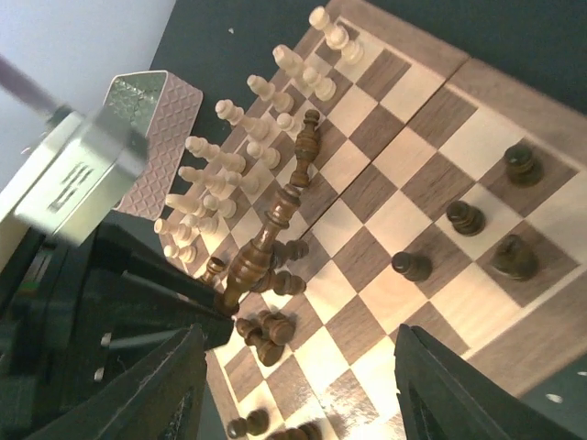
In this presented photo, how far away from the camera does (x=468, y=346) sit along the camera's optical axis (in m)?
0.174

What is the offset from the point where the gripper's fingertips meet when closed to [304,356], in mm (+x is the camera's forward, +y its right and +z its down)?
(135, 7, 54)

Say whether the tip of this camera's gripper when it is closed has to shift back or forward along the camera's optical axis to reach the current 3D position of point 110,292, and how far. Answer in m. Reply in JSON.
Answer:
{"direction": "forward", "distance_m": 0.050}

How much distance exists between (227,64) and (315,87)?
201mm

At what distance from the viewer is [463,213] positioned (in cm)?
16.5

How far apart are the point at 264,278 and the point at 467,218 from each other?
10.4 centimetres

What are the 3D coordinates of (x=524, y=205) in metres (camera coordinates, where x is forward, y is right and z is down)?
(0.173, 0.114, -0.007)

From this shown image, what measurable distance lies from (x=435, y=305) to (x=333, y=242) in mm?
75

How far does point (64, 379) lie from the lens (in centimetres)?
14.2

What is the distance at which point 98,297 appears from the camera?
142 millimetres

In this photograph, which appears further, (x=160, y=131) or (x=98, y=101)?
(x=98, y=101)

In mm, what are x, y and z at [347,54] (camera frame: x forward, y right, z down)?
(257, 41, -120)

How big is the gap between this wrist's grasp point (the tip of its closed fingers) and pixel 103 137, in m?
0.092

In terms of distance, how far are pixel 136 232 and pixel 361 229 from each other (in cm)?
34.2

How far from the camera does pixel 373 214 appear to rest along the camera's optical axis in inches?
8.78

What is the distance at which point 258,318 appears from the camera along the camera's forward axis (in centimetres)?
25.7

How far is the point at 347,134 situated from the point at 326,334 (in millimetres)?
135

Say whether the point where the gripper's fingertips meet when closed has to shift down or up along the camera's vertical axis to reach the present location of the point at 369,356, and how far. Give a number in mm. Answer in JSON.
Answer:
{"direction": "down", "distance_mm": 44}

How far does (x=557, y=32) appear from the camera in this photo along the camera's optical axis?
0.669 ft

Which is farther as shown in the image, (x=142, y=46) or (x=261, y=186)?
(x=142, y=46)

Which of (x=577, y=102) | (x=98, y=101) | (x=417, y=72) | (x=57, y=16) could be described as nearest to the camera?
(x=577, y=102)

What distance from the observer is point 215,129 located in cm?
40.3

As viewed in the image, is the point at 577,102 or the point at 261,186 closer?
the point at 577,102

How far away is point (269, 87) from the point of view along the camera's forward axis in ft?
0.906

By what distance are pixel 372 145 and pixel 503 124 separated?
0.076 m

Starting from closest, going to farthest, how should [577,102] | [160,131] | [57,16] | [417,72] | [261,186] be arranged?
[577,102]
[417,72]
[261,186]
[160,131]
[57,16]

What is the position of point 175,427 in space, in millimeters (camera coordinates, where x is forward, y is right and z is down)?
(78, -25, 46)
